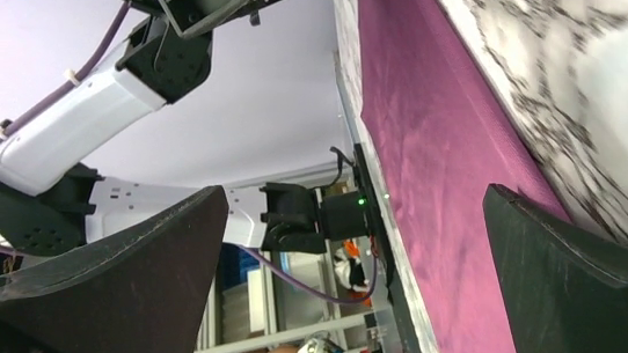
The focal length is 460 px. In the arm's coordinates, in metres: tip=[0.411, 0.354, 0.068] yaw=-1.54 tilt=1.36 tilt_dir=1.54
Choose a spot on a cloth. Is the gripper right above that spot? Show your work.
Cloth: pixel (445, 139)
Where the gripper would land: (501, 166)
Offset right in the picture ≈ -0.051 m
Offset up in the picture ≈ -0.039 m (measured parallel to the ground, though from here the point appears above the landing spot)
Picture right, in the arm's axes = (cos(yaw), sin(yaw)) = (cos(-1.54), sin(-1.54)) = (0.031, -1.000)
Picture up, in the arm's axes = (-sin(yaw), cos(yaw)) = (1.000, 0.031)
Move = offset right × picture right + offset up × picture up = -0.051 × (0.031, -1.000) + (-0.039) × (1.000, 0.031) = (-0.041, 0.050) m
Goal = tip + move = (0.411, 0.354) + (-0.041, 0.050) = (0.370, 0.404) m
Distance to move = √((-0.041)² + 0.050²) = 0.065 m
Lined up (within 0.02 m)? 0.065 ≥ 0.02, so no
